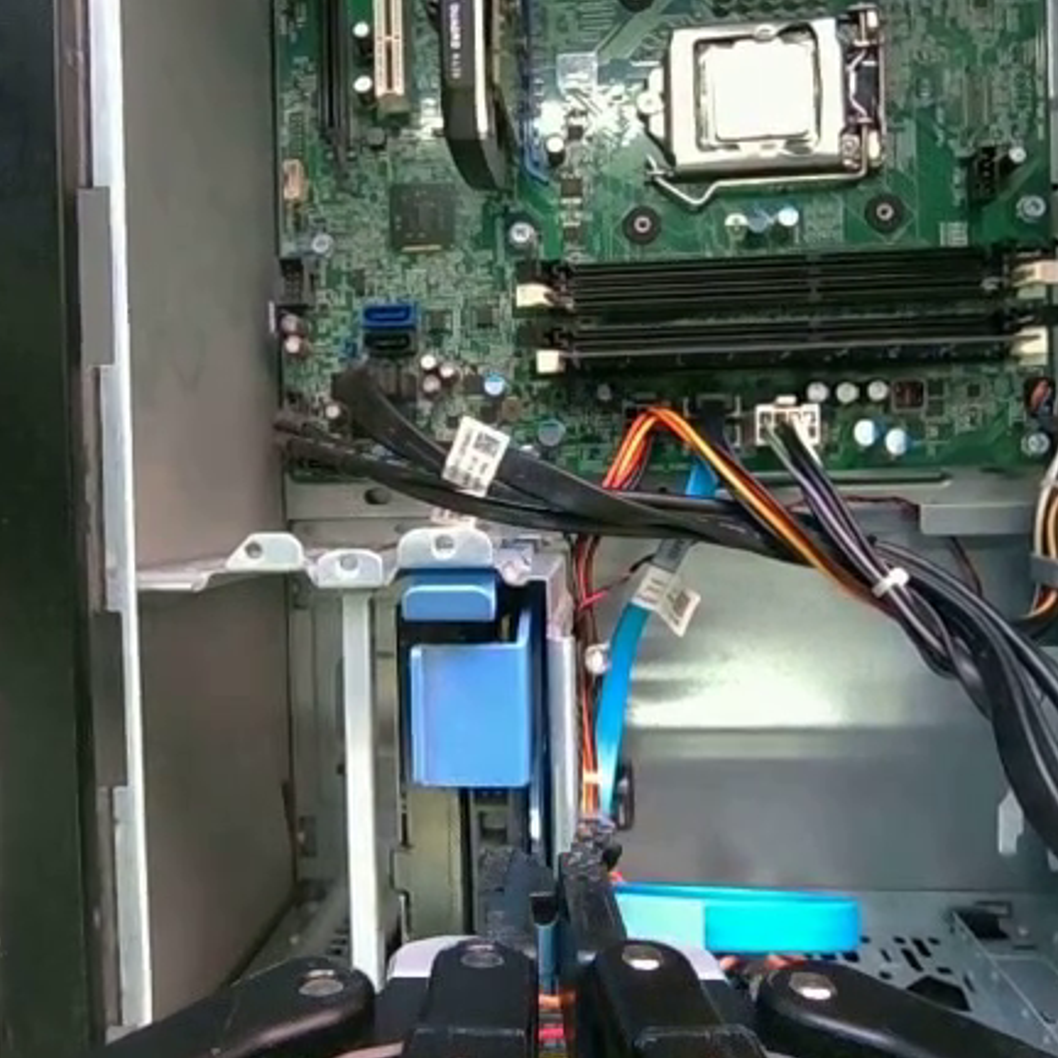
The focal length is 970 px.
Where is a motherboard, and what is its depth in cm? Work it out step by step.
Position in the image: (716, 167)
Edges: (280, 193), (1051, 193)
Size in pixels = 1051 - 280 = 771 px
Real size ~ 24.3 cm
Depth = focal length * real size / size in pixels = 970 * 24.3 / 771 = 30.6 cm
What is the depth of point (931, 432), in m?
0.301
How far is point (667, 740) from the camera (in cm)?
32.9
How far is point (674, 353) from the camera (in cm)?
28.0
